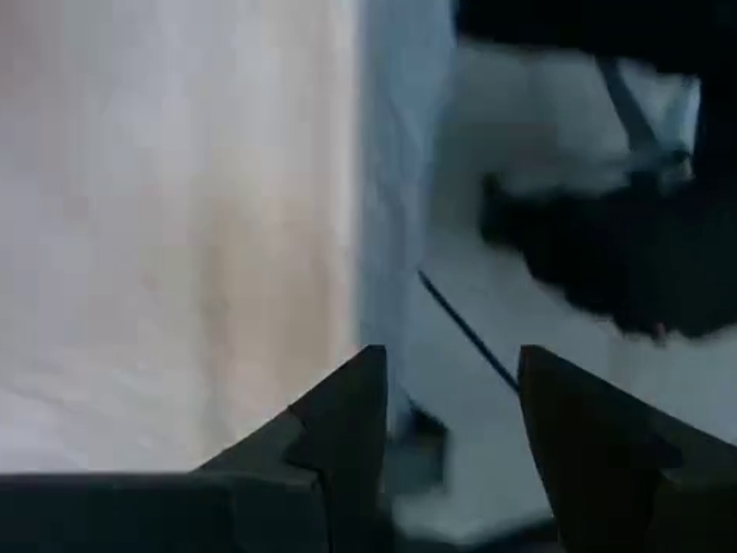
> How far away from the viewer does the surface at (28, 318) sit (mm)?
144mm, roughly.
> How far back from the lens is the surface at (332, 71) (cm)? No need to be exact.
Approximately 17cm.
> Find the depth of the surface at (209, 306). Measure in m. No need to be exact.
Looks like 0.16m.
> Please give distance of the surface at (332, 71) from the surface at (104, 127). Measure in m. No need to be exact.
I get 0.07m.
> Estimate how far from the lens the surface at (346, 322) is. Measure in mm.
Approximately 181mm.
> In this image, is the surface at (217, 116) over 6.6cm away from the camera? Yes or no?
Yes.
